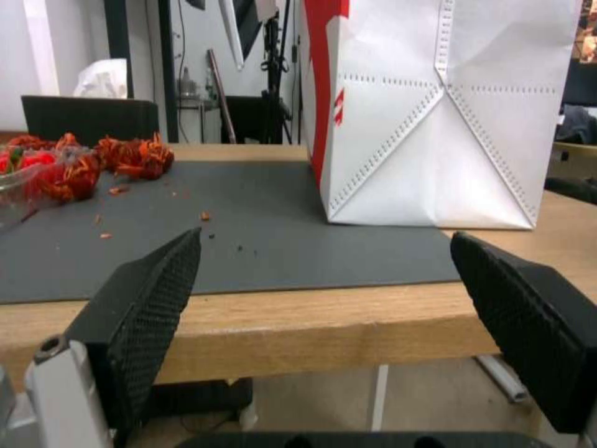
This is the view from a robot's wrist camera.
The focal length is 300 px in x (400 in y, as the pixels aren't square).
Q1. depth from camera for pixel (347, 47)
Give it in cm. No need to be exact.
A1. 23 cm from the camera.

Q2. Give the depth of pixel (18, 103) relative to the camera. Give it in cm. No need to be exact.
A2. That's 65 cm.

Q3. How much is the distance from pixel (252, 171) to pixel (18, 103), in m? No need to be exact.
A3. My estimate is 0.60 m.

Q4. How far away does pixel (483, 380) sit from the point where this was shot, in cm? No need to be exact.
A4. Maybe 132 cm.

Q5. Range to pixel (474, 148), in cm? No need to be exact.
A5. It's about 25 cm away.

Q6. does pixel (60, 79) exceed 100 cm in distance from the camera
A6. No

